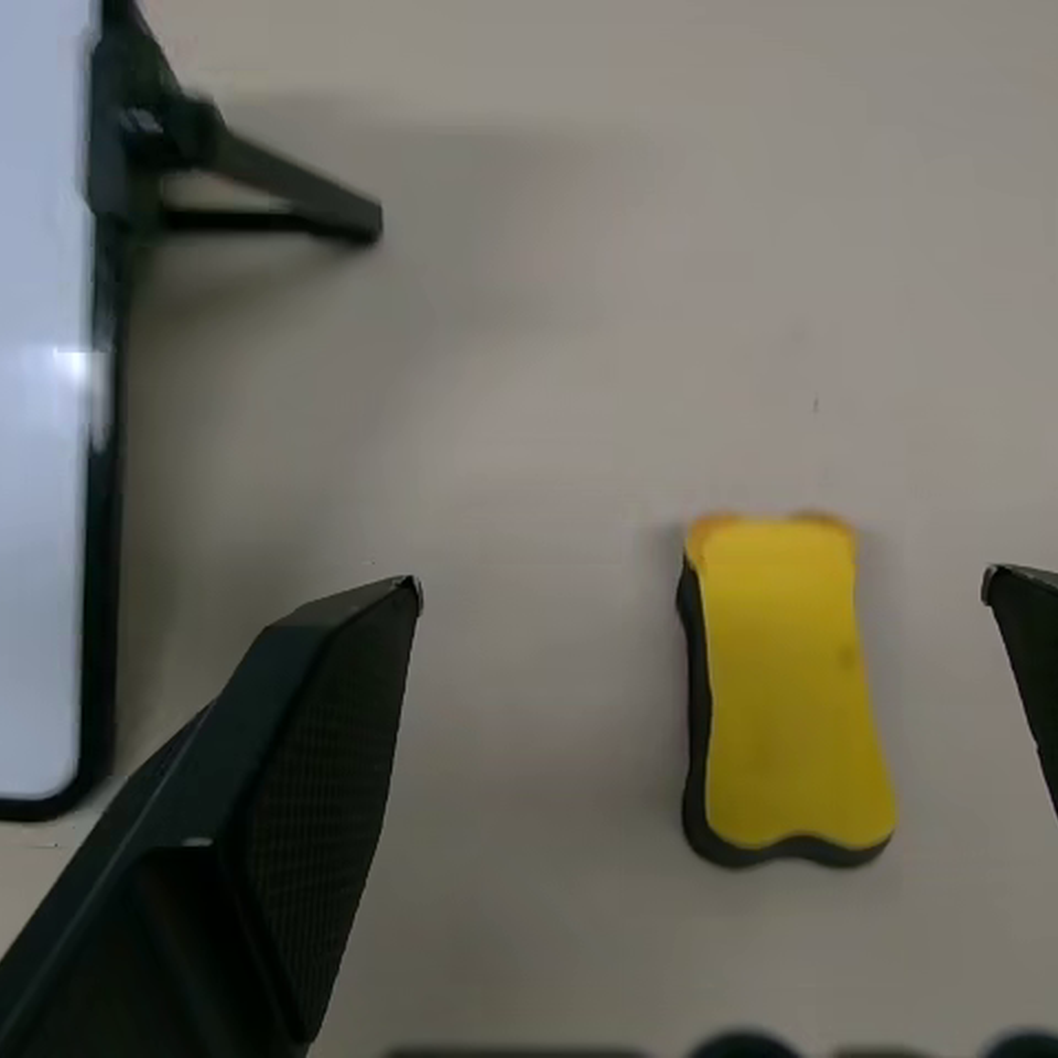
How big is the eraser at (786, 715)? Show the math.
Physical size ≈ 7.1 cm
Edges: (782, 517), (790, 856)
Size in the image = √((790 − 782)² + (856 − 517)²) = 339 px
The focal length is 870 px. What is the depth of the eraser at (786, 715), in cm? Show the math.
Distance from the camera = focal length × physical size / size in the image = 870 × 7.1 / 339 = 18.2 cm
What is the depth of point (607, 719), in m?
0.187
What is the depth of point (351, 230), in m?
0.210
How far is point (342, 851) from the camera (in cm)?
7.6
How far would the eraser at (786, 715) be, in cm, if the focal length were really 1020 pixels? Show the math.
Distance from the camera = focal length × physical size / size in the image = 1020 × 7.1 / 339 = 21.4 cm
